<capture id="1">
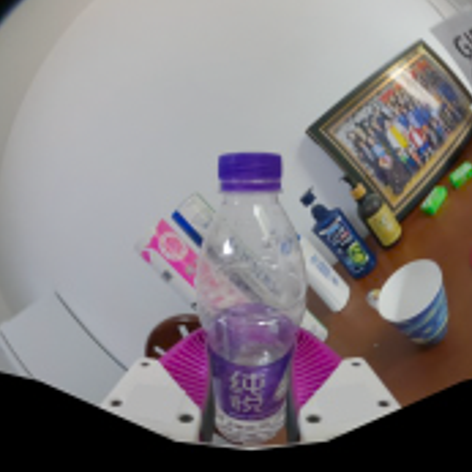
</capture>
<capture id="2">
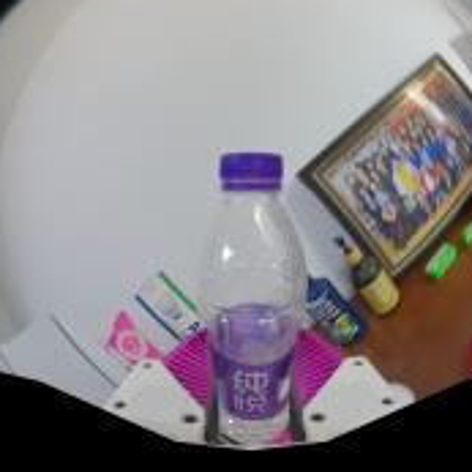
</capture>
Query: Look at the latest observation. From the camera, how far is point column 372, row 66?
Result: Roughly 410 millimetres
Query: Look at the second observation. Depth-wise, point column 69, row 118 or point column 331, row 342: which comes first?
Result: Point column 331, row 342
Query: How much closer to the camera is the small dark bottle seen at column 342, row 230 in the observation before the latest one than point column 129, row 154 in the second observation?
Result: 137 millimetres
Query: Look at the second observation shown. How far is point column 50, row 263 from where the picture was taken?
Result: Roughly 825 millimetres
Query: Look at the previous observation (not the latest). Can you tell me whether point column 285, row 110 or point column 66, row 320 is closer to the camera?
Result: Point column 285, row 110
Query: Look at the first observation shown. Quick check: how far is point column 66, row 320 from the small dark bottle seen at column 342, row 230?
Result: Roughly 1405 millimetres
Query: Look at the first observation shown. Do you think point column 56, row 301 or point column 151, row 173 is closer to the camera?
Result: Point column 151, row 173
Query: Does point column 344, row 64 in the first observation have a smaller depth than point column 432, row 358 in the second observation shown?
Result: No
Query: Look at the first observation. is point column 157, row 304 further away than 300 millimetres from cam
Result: Yes
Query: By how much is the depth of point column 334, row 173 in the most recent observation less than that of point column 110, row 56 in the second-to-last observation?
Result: 136 millimetres
